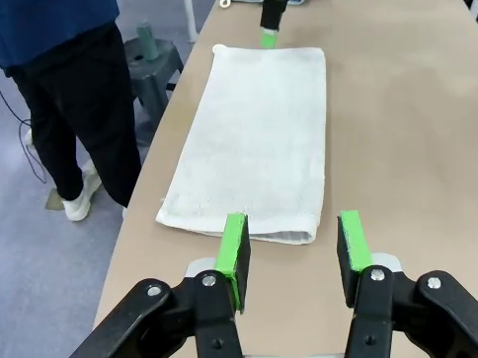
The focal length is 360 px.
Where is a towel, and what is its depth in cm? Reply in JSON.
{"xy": [251, 161], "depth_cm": 46.0}
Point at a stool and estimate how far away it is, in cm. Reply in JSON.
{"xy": [150, 77], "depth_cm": 126.9}
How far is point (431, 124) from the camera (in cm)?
51.8
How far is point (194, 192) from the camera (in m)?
0.427
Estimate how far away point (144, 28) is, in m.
1.245
